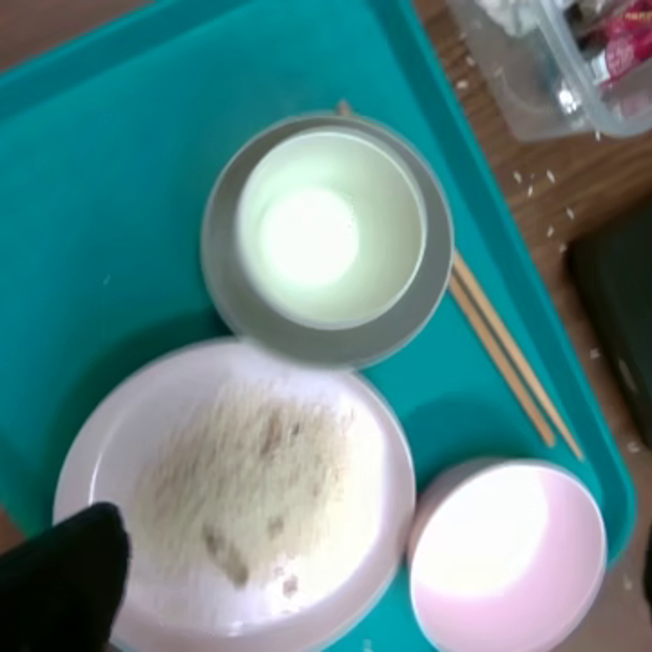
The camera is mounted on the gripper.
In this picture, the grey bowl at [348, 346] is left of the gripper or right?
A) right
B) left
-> B)
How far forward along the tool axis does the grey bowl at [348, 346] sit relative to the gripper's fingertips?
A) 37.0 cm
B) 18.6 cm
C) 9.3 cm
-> B)
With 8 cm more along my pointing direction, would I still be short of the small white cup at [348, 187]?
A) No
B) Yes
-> B)
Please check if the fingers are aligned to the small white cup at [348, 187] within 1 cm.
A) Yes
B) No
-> B)
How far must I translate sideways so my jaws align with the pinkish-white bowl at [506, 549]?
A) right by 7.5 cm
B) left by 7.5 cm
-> A)
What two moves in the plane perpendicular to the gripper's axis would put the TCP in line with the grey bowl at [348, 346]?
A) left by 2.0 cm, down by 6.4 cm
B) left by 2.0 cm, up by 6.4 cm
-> A)
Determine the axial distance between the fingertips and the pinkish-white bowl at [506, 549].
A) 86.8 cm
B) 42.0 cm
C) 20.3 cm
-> C)
